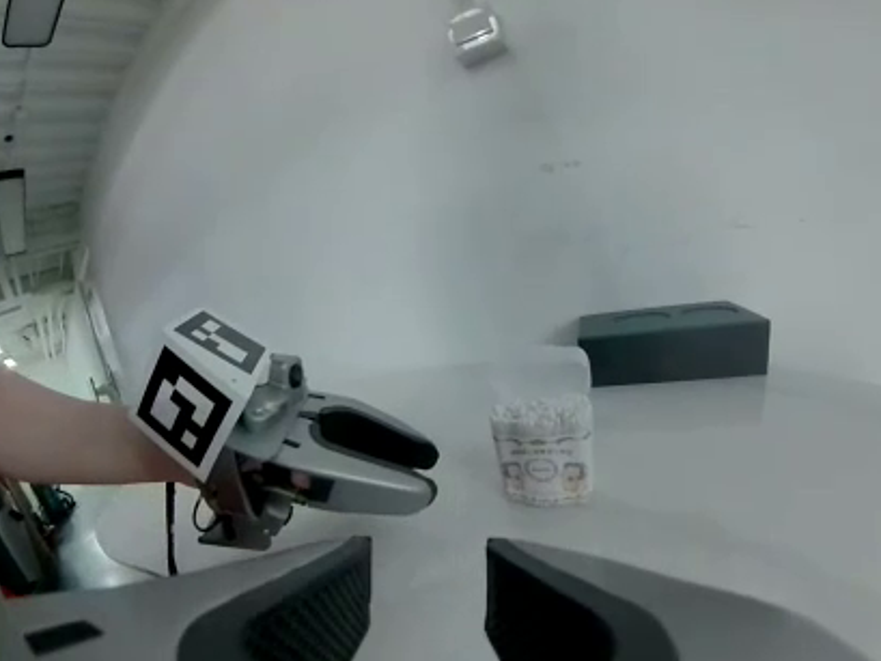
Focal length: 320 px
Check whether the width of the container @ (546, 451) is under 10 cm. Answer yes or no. Yes.
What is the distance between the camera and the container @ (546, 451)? 20.7 cm.
